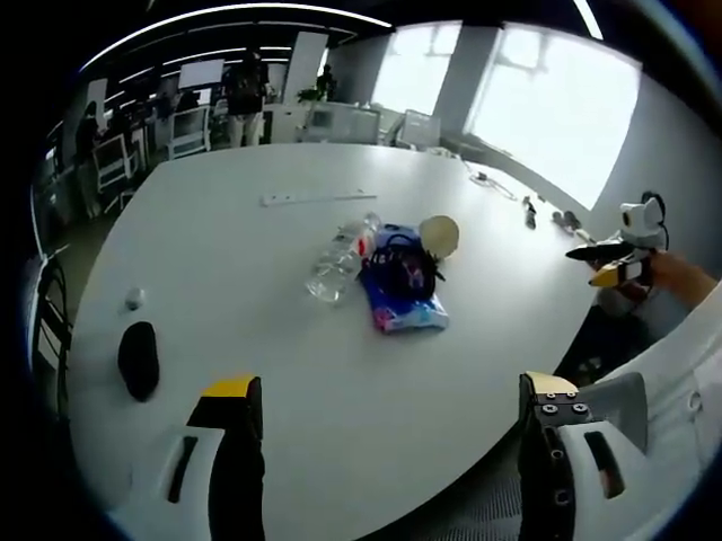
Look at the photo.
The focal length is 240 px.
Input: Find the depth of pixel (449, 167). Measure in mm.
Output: 1129 millimetres
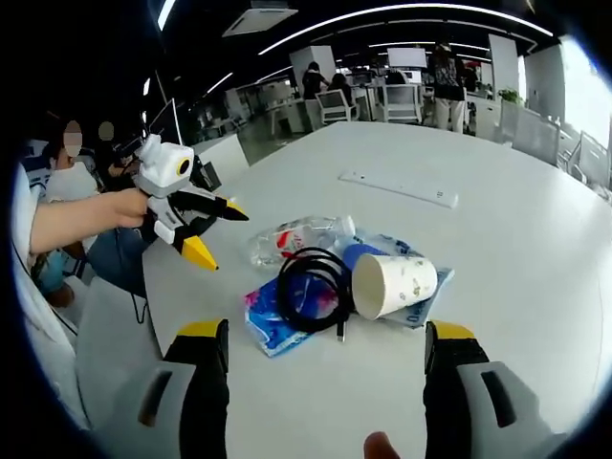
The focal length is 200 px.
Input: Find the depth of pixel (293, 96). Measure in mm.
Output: 4286 millimetres
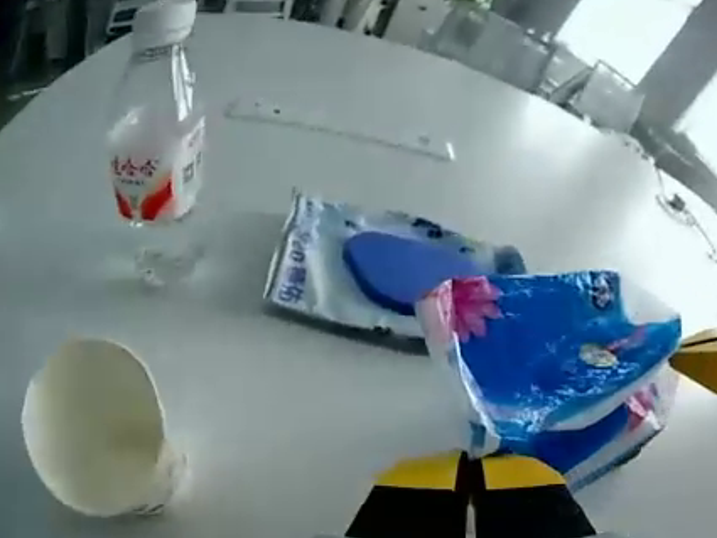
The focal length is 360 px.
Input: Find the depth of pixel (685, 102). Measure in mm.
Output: 1520 millimetres
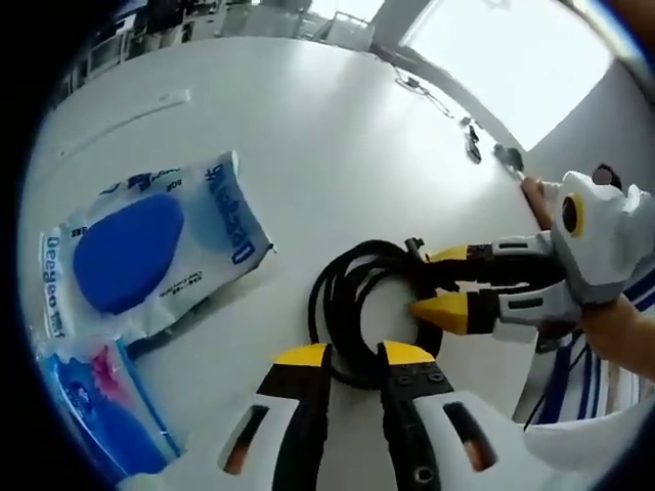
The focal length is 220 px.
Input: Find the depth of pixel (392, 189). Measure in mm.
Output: 230 millimetres
